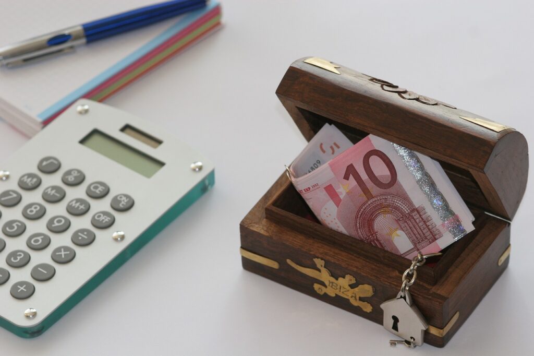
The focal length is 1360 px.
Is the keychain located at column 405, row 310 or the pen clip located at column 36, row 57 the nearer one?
The keychain.
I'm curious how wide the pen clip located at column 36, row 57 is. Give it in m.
0.006 m.
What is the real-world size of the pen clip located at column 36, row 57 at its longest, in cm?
5.0 cm.
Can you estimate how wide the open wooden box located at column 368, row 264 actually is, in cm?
12.3 cm.
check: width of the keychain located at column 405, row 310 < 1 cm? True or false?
False.
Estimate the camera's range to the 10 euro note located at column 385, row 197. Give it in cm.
71.6 cm.
